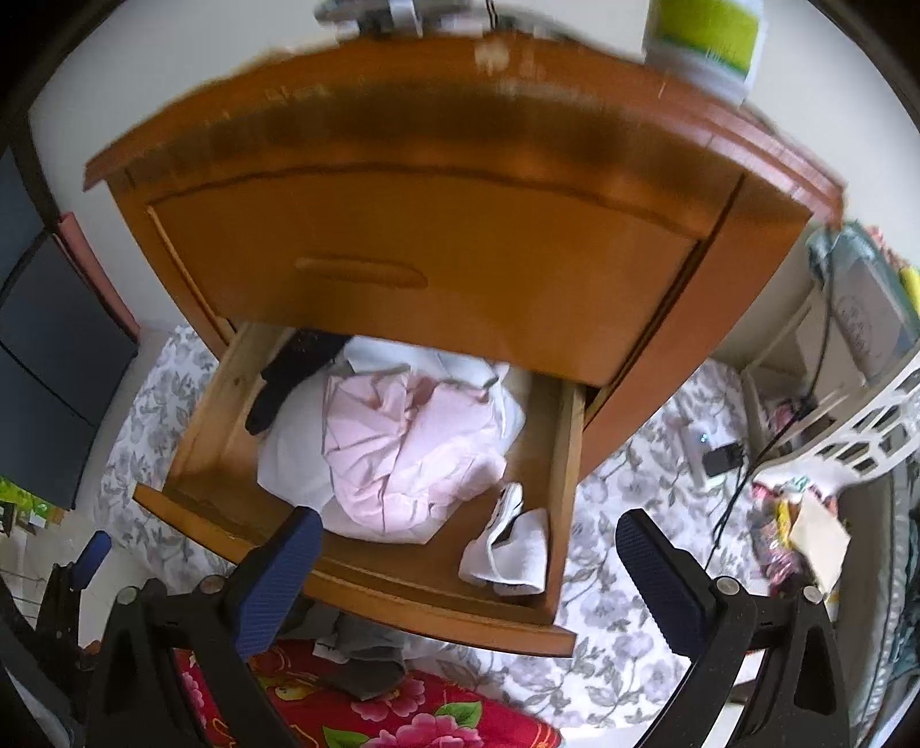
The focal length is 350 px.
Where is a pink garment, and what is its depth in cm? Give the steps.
Pixel: (410, 445)
Edges: (324, 456), (498, 443)
Apparent span = √((498 - 324)² + (456 - 443)²) = 174 px
True span ≈ 14.6 cm
Distance = focal length · true span / apparent span = 350 · 14.6 / 174 = 29.4 cm
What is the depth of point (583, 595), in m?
0.42
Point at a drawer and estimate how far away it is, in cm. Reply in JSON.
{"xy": [403, 598], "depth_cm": 20.1}
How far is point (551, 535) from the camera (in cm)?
26.2
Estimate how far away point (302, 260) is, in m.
0.21
